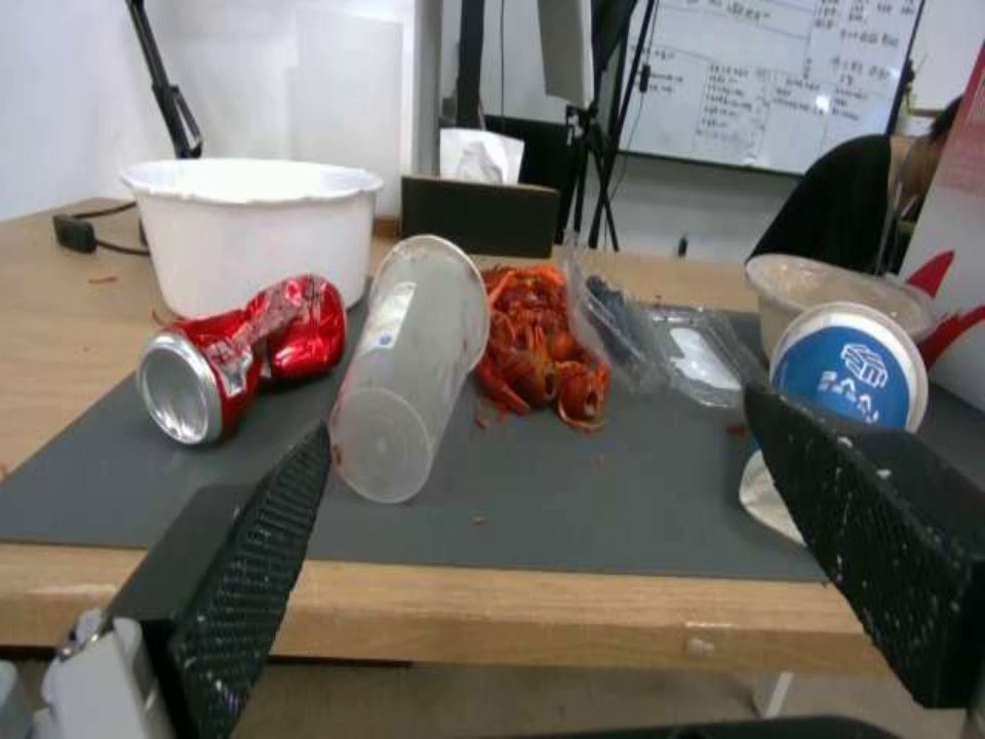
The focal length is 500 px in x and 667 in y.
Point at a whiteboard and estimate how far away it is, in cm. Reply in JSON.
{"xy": [759, 78], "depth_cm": 241.9}
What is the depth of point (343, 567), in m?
0.243
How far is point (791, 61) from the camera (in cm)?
240.3
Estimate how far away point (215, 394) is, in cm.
28.7
